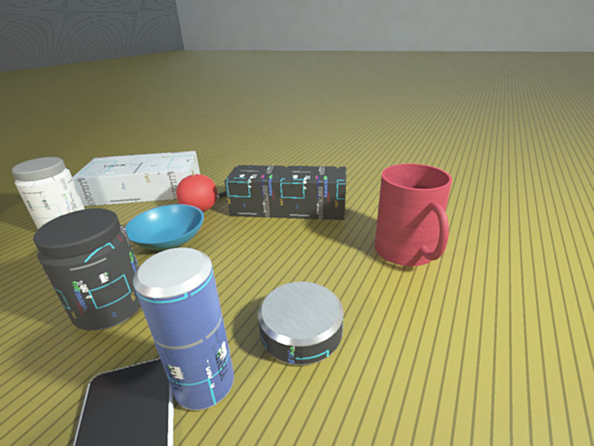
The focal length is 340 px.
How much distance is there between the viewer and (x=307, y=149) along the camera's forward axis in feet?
2.775

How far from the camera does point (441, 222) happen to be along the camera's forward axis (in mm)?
373

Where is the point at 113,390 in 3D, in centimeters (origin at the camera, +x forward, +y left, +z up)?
(29.4, 15.9, -14.6)

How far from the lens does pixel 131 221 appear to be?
503 millimetres

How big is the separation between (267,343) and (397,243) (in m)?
0.209

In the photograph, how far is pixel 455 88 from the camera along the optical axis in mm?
1482

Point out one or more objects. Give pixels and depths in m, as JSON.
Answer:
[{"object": "jar", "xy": [90, 267], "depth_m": 0.322}, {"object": "box", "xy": [286, 192], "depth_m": 0.531}, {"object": "can", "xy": [186, 325], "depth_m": 0.233}, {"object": "bowl", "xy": [165, 227], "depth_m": 0.535}]

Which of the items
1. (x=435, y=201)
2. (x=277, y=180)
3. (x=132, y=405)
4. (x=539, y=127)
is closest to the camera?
(x=132, y=405)

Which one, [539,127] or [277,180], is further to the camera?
[539,127]

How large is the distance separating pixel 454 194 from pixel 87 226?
1.857 ft

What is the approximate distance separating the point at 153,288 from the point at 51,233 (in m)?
0.180

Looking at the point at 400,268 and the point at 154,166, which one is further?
the point at 154,166

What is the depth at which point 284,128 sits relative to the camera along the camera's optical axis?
3.329 ft

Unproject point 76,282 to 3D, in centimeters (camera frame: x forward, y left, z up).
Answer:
(32.4, 21.0, -5.7)

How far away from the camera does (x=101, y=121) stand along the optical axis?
1171mm

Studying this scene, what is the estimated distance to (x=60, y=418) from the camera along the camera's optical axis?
0.283 meters

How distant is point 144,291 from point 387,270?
0.304m

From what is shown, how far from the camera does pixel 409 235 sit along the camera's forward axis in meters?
0.416
